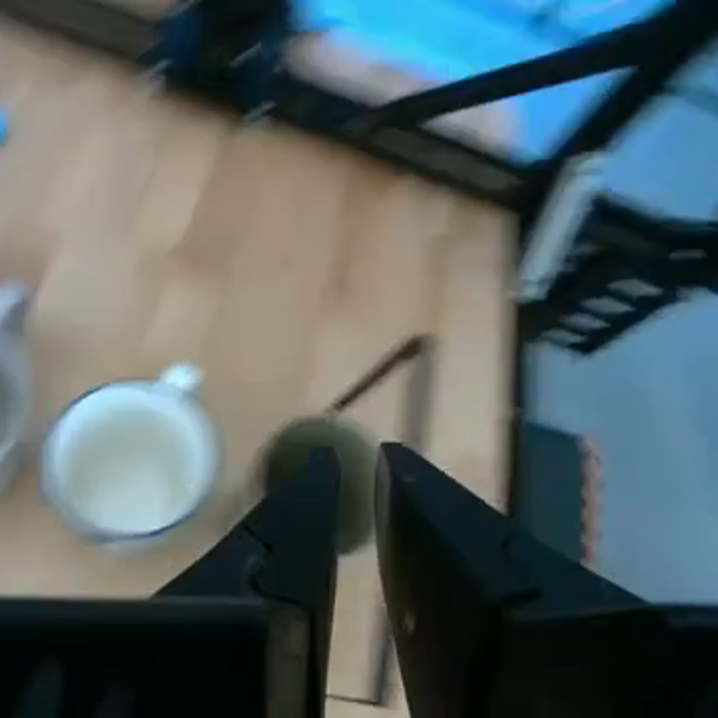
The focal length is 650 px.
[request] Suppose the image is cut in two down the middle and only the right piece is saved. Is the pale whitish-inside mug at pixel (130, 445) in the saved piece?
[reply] No.
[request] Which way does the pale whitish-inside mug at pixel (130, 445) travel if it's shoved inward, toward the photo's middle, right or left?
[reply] Right.
